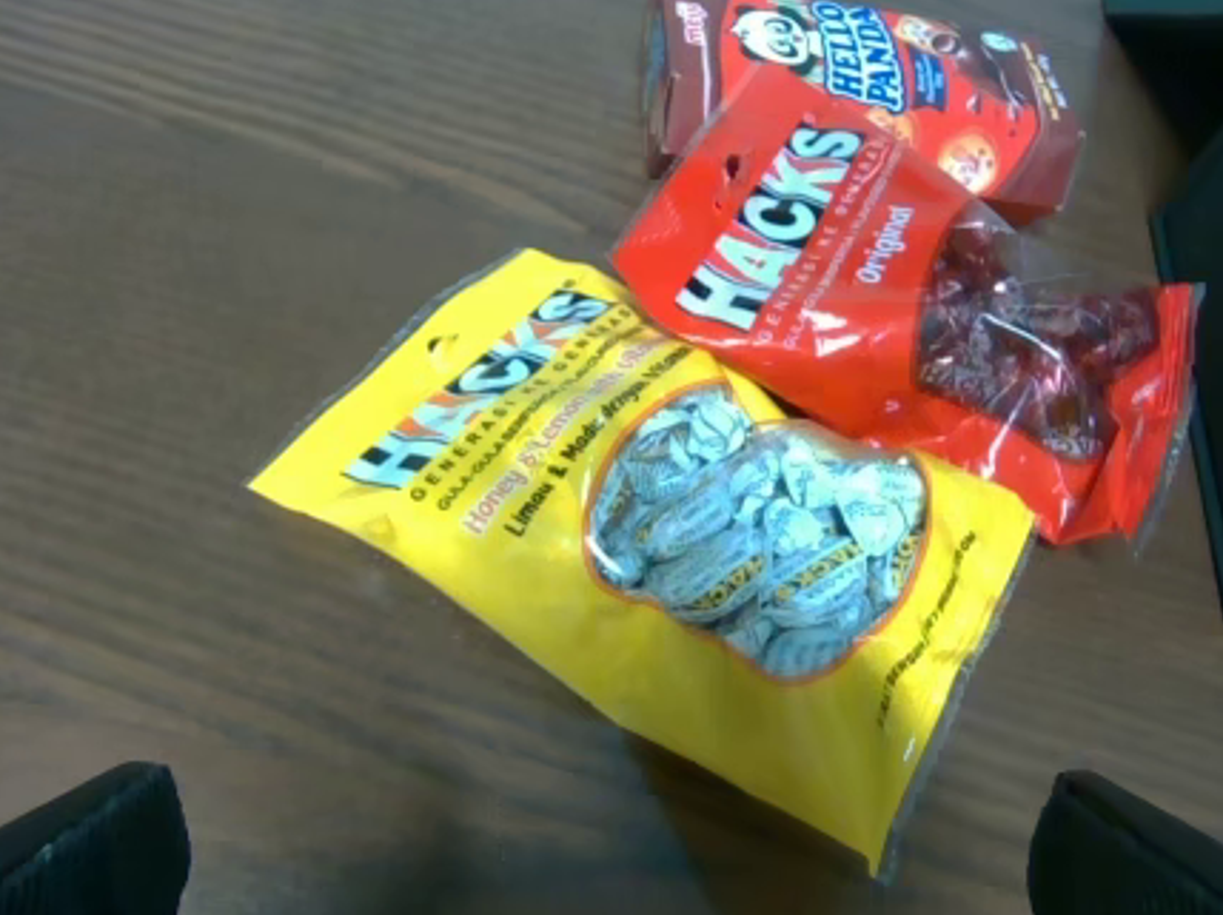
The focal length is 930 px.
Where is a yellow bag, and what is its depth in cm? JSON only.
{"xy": [745, 574], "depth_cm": 18.8}
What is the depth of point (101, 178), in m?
0.275
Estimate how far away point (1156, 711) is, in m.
0.231
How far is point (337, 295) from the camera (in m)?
0.264
